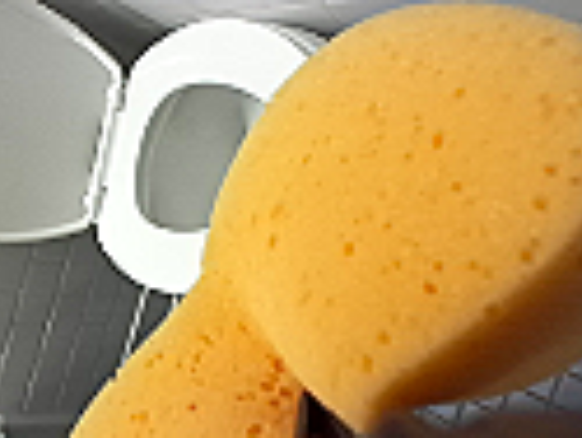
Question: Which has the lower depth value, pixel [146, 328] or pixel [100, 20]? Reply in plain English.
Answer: In the depth comparison of pixel [146, 328] and pixel [100, 20], the closer one is pixel [100, 20].

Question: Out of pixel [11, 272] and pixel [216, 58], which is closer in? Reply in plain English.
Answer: Between pixel [11, 272] and pixel [216, 58], the one closer to the camera is pixel [216, 58].

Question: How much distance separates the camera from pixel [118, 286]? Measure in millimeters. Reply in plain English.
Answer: The camera depth at pixel [118, 286] is 1086 mm.

